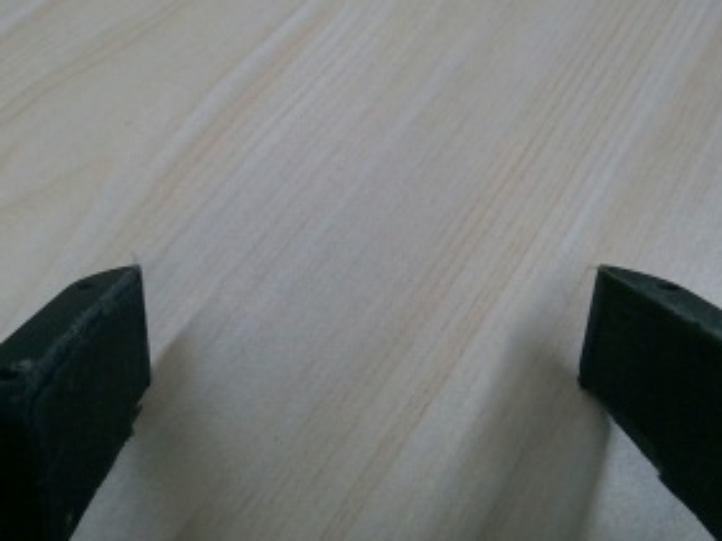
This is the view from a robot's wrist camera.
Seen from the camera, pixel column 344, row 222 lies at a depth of 12.0 cm.
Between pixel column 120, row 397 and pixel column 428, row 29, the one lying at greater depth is pixel column 428, row 29.
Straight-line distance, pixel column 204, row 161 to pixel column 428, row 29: 6.9 cm.
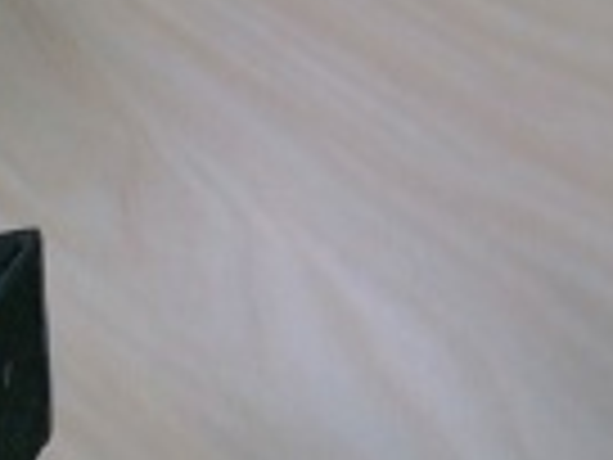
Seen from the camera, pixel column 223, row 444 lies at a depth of 18.9 cm.
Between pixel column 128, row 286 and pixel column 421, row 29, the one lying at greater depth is pixel column 421, row 29.
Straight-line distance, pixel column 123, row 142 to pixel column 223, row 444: 8.6 cm.
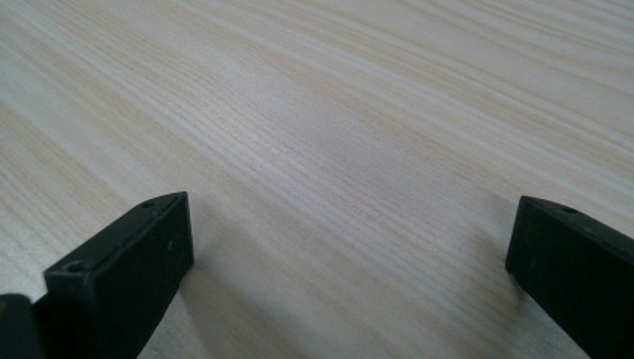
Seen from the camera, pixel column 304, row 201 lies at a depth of 10.6 cm.
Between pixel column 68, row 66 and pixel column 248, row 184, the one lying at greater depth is pixel column 68, row 66.
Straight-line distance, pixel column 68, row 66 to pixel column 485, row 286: 17.6 cm.
